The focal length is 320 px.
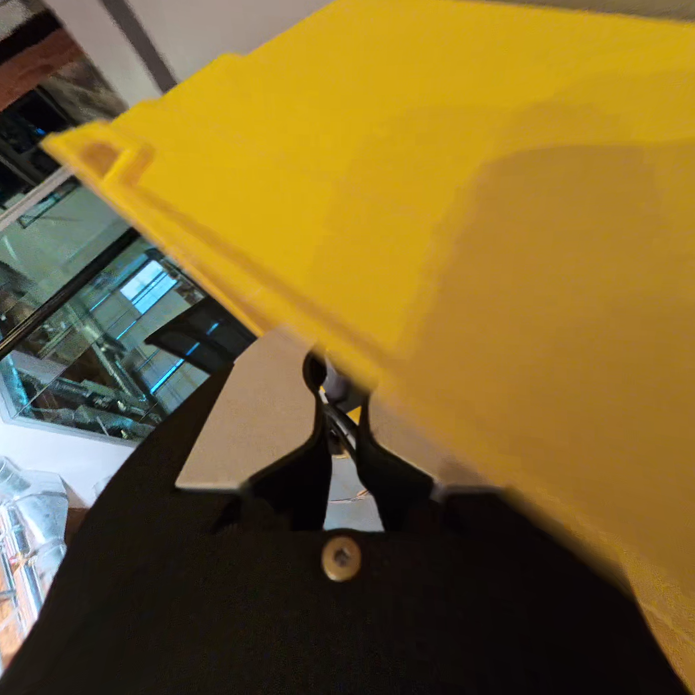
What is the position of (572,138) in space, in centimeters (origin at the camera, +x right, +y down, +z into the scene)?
(4.2, -3.9, 5.9)

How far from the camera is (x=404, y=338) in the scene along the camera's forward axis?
5.3 centimetres

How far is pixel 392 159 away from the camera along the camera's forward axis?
6.5 centimetres

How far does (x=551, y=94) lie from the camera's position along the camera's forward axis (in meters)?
0.063

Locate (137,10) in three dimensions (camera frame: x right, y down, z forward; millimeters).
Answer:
(-129, -208, 188)

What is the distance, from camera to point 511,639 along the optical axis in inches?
1.69

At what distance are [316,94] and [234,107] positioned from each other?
0.80 inches

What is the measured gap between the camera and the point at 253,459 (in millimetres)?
68

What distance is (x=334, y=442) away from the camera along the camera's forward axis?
171mm

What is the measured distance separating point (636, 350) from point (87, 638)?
85 mm

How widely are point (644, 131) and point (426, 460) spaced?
7.3 centimetres

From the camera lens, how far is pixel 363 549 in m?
0.051

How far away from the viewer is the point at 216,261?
60 millimetres

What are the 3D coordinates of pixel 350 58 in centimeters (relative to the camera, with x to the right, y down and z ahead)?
(0.1, -7.3, 7.8)

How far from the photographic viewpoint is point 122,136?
7.4cm

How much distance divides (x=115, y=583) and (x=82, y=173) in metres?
0.085

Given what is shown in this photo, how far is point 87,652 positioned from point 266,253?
6.2cm
